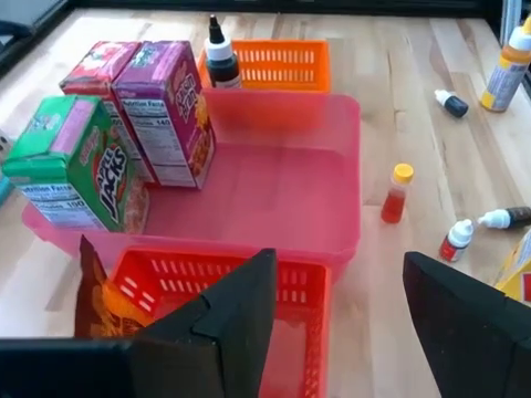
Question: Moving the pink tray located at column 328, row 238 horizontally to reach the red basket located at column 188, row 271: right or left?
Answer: Left.

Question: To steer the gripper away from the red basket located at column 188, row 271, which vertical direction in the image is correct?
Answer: Up.

